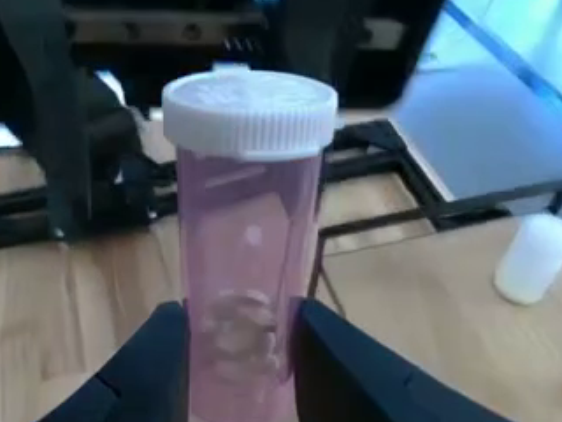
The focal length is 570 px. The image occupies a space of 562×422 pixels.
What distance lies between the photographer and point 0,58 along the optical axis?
150 mm

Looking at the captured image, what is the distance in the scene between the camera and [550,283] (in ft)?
1.37

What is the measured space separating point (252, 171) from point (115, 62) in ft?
0.32

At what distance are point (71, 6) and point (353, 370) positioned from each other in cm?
12.6

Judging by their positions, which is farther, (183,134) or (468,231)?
(468,231)

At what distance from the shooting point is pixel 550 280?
410 mm

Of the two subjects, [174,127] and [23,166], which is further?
[23,166]

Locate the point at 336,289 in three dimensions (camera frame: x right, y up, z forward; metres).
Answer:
(0.038, -0.058, 0.429)

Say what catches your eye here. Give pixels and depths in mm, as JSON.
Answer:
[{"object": "pink medicine bottle", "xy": [246, 245], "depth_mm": 94}]

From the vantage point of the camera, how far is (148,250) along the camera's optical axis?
62.6 cm

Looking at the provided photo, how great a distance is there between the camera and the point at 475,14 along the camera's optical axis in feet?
9.11

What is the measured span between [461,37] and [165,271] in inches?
93.12

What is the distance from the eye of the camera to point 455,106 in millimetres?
2295

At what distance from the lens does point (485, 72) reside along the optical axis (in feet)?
8.07

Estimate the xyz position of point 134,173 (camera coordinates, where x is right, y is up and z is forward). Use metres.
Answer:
(-0.172, 0.044, 0.647)

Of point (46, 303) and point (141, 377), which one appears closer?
point (141, 377)

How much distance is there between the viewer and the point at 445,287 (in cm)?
43.0

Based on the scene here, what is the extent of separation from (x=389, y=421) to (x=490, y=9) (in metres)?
3.06
